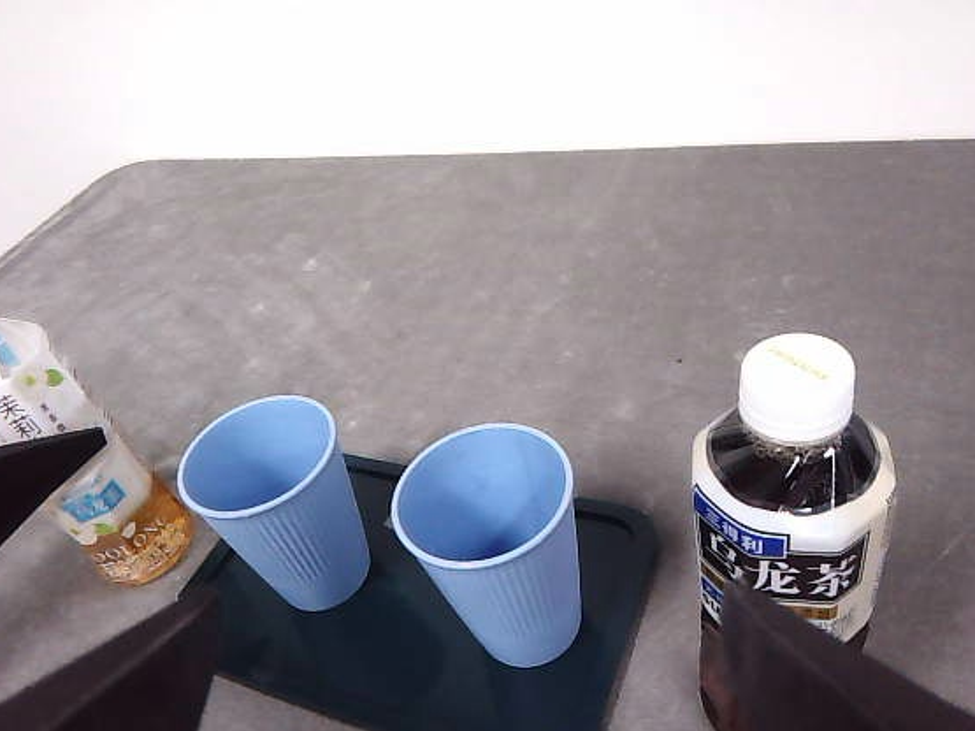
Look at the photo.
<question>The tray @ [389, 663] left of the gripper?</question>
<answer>Yes.</answer>
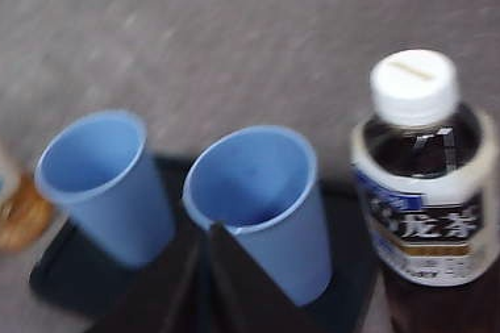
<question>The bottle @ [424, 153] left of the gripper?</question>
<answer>No.</answer>
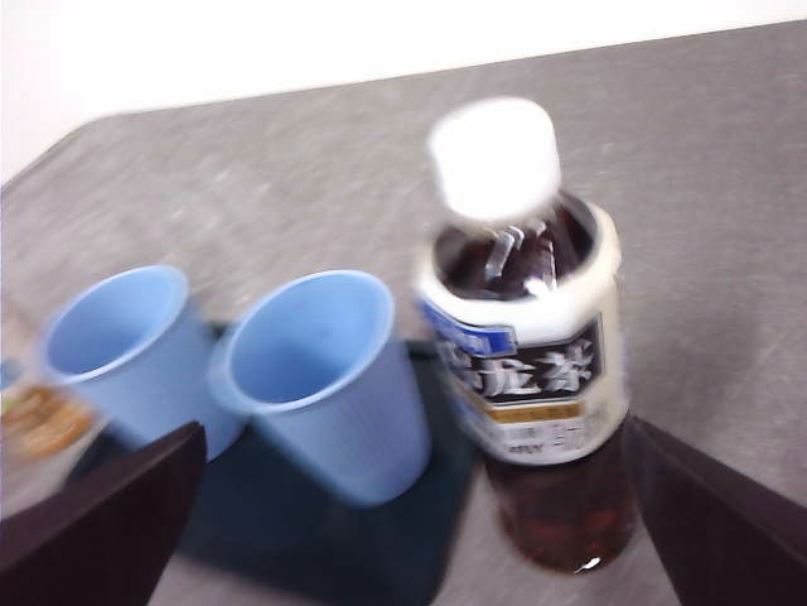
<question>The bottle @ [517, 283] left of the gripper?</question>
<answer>No.</answer>
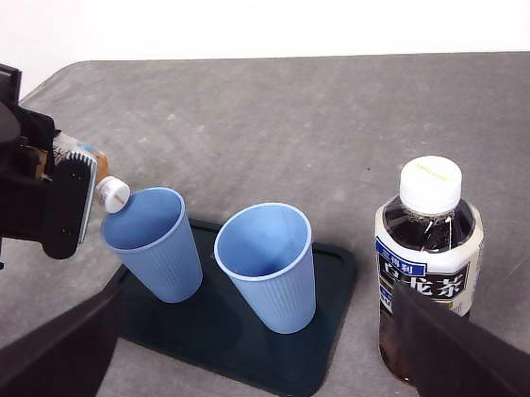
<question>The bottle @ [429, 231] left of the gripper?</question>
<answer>No.</answer>
